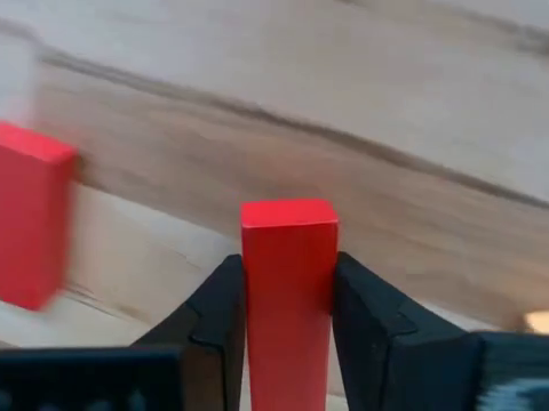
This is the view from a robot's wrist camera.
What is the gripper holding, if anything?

A red rectangular block.

How far into the scene is the red bar near column 289, row 287, counting from the camera, in m? Tell me briefly.

Roughly 0.096 m from the viewpoint.

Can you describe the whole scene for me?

Two dark gripper fingers close around an upright red block in the lower middle of the view. Another red block is at the left edge, and part of a small light tan object shows at the right edge. Behind them is a pale surface with brown wood grain and dark diagonal lines.

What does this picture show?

A close-up view of a dark gripper and red rectangular blocks over a wood-grain surface.

